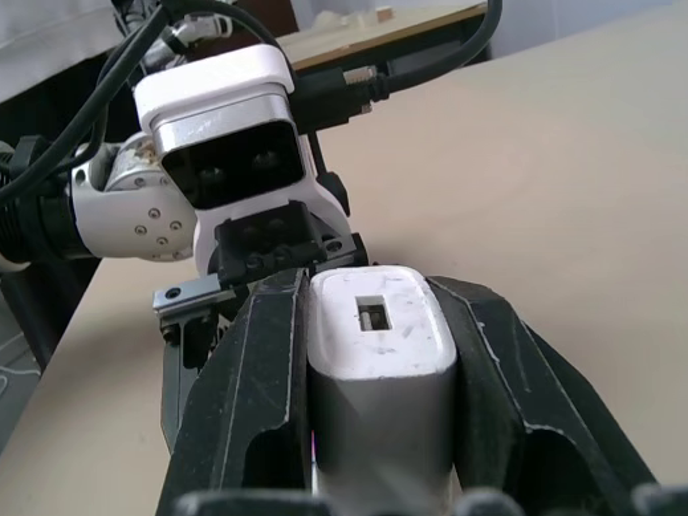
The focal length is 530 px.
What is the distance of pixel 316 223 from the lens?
0.638 feet

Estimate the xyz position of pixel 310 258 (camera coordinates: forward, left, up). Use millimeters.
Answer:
(178, 11, 0)

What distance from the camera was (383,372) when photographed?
0.239ft

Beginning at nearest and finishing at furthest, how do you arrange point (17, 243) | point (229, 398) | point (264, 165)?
point (229, 398)
point (264, 165)
point (17, 243)

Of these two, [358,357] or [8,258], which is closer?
[358,357]

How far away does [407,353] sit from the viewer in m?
0.076

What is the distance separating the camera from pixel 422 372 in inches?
2.85

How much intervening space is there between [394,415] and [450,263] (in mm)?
229

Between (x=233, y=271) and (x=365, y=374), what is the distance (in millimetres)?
112

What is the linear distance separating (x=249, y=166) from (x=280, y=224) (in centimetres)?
2.6

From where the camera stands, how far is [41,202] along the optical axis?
254mm

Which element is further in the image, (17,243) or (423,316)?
(17,243)

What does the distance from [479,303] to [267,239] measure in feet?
0.377

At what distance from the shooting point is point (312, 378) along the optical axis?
0.075 meters

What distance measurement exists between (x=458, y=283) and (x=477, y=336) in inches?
0.78

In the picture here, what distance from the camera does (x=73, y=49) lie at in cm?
74.8

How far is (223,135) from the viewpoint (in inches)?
6.03

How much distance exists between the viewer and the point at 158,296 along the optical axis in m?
0.186

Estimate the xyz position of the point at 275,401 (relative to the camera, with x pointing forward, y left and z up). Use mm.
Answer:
(61, 8, -16)

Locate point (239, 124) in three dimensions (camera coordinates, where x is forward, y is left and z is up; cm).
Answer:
(15.4, 3.1, 4.0)

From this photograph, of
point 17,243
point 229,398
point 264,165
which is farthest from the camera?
point 17,243

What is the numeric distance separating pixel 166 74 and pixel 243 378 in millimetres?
128

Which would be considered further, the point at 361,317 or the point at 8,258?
the point at 8,258
